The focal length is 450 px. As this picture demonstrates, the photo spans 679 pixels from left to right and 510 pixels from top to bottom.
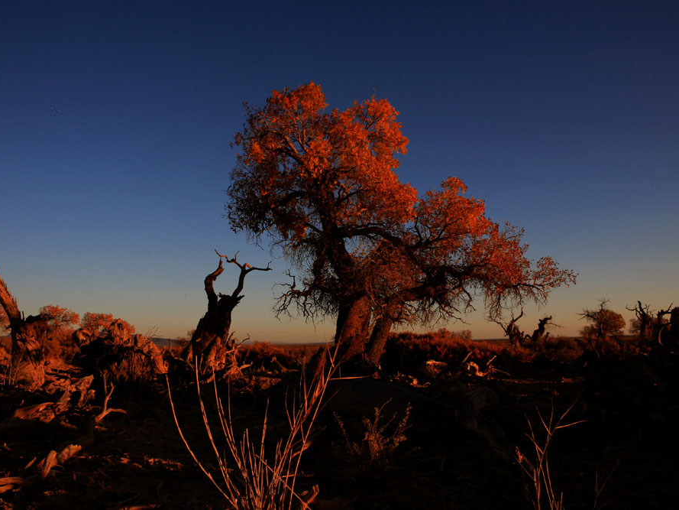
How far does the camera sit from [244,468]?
2.89 metres

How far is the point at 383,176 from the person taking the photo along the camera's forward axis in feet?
52.5

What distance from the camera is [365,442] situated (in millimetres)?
5128

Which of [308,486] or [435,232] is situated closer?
[308,486]

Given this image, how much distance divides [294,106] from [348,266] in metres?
6.45

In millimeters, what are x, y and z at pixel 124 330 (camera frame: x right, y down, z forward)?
(-4639, 1622, 9505)

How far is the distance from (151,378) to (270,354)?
9813 millimetres

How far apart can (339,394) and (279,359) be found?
11.1 metres

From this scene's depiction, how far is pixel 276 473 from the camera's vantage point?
113 inches

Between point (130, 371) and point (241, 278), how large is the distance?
456 centimetres

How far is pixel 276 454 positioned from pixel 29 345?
411 inches

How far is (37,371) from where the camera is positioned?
9106mm

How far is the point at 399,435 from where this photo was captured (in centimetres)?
554

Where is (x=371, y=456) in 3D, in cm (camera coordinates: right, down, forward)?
(34, 217, 482)

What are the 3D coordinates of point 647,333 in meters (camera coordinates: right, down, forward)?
(13.51, 3.44, 19.96)

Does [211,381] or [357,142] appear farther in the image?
[357,142]

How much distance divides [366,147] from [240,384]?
1003 cm

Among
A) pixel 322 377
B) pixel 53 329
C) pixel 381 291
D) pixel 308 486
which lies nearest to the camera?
pixel 322 377

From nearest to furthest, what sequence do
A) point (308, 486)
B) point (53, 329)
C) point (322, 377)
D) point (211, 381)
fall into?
point (322, 377) → point (308, 486) → point (211, 381) → point (53, 329)

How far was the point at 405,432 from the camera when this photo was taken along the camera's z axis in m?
6.04

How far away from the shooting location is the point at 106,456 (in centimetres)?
515

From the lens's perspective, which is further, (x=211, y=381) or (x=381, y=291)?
(x=381, y=291)

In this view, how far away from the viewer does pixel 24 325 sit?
1062 cm
